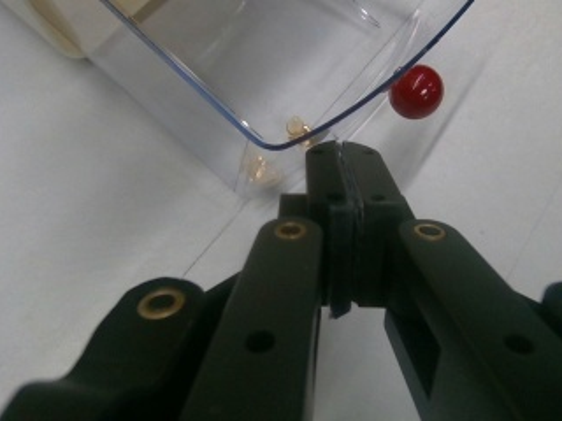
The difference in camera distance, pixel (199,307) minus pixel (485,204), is -0.074 m.
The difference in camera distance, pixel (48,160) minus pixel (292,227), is 0.064 m.
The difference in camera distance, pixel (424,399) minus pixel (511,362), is 0.022 m.
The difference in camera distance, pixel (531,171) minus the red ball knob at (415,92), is 0.024 m.
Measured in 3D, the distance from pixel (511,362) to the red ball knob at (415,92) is 0.093 m.
